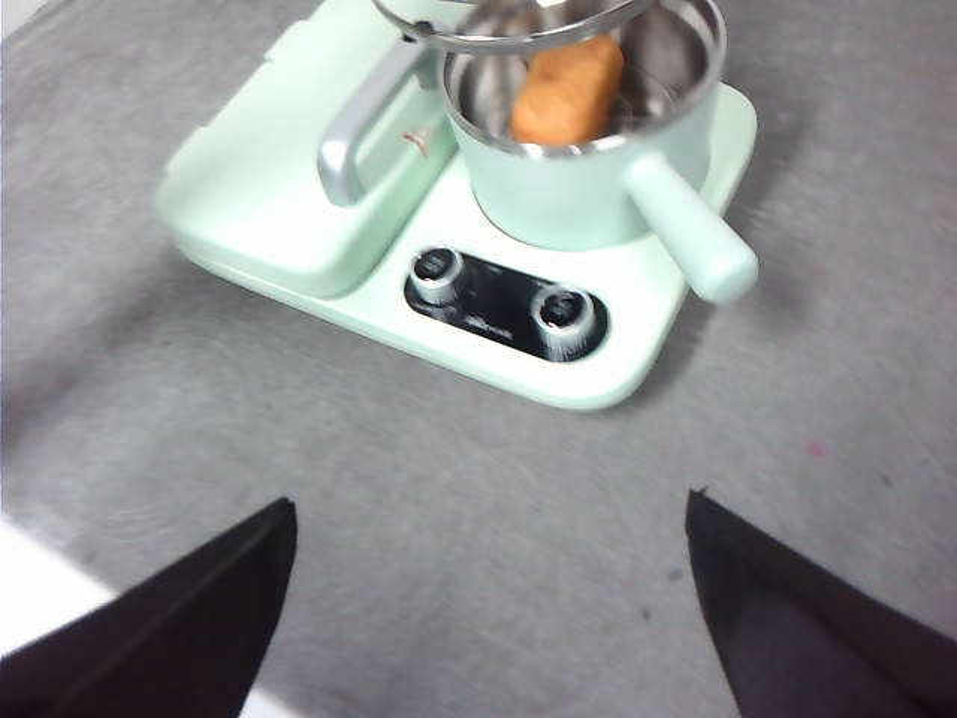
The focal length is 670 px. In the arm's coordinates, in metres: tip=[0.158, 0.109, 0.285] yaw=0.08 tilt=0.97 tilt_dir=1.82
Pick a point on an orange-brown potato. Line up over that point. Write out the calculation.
Orange-brown potato: at (562, 105)
Spot straight below the gripper: (616, 697)
Error right in the picture ≈ 0.011 m (measured parallel to the ground, though from here the point appears left of the landing spot)
Error up in the picture ≈ 0.271 m
Picture right, in the arm's axes = (cos(yaw), sin(yaw)) = (cos(0.08), sin(0.08)) = (0.997, 0.080)
Picture up, in the arm's axes = (-sin(yaw), cos(yaw)) = (-0.080, 0.997)
Move = error right · picture right + error up · picture up = 0.011 · (0.997, 0.080) + 0.271 · (-0.080, 0.997) = (-0.011, 0.271) m
Target = tip + move = (0.158, 0.109) + (-0.011, 0.271) = (0.147, 0.380) m
Distance to move = √((-0.011)² + 0.271²) = 0.271 m
Lined up before the move (within 0.02 m)? 0.271 ≥ 0.02, so no
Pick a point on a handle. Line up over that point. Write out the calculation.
Handle: at (715, 261)
Spot straight below the gripper: (616, 697)
Error right in the picture ≈ 0.072 m
Error up in the picture ≈ 0.166 m
Picture right, in the arm's axes = (cos(yaw), sin(yaw)) = (cos(0.08), sin(0.08)) = (0.997, 0.080)
Picture up, in the arm's axes = (-sin(yaw), cos(yaw)) = (-0.080, 0.997)
Move = error right · picture right + error up · picture up = 0.072 · (0.997, 0.080) + 0.166 · (-0.080, 0.997) = (0.059, 0.171) m
Target = tip + move = (0.158, 0.109) + (0.059, 0.171) = (0.217, 0.280) m
Distance to move = √(0.059² + 0.171²) = 0.181 m
Lined up before the move (within 0.02 m)? 0.181 ≥ 0.02, so no
